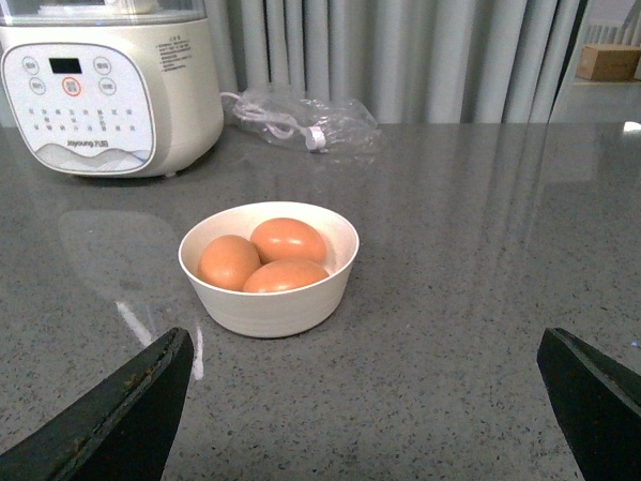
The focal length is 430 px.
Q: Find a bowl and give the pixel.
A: x=270, y=310
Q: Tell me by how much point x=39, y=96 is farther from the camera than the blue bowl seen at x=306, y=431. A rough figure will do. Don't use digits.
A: Blue bowl not visible.
